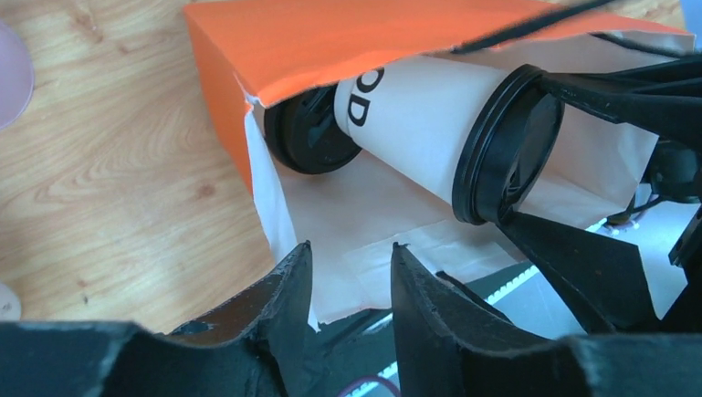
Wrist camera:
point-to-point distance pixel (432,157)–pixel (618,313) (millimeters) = 111
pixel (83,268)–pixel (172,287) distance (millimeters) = 75
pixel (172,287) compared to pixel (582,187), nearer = pixel (582,187)
